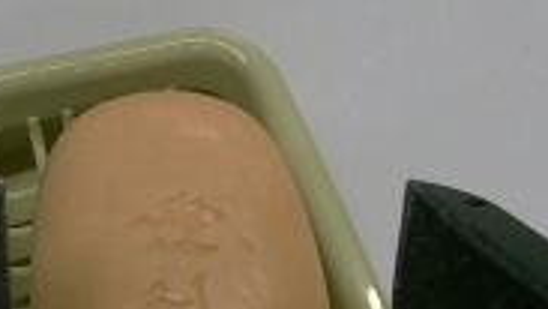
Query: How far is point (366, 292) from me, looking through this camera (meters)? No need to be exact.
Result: Around 0.14 m
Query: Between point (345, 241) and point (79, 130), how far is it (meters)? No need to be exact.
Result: Around 0.06 m
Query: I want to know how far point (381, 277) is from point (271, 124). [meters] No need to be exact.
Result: Around 0.05 m
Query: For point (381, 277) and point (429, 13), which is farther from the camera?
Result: Point (429, 13)
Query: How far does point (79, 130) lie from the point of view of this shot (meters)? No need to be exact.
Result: Around 0.13 m
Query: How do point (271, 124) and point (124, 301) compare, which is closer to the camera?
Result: Point (124, 301)
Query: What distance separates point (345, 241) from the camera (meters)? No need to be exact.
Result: Around 0.14 m
